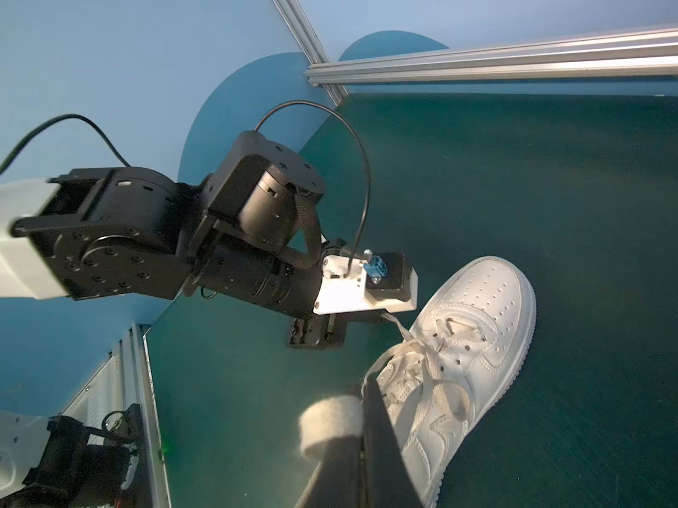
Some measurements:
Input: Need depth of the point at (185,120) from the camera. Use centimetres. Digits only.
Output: 59.9
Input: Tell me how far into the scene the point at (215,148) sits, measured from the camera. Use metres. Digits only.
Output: 0.651
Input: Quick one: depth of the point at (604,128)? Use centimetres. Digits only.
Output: 31.1
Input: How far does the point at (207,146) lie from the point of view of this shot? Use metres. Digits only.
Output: 0.640
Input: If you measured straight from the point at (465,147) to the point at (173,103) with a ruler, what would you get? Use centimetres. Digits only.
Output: 56.7
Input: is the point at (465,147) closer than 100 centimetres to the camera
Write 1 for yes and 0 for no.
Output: 1
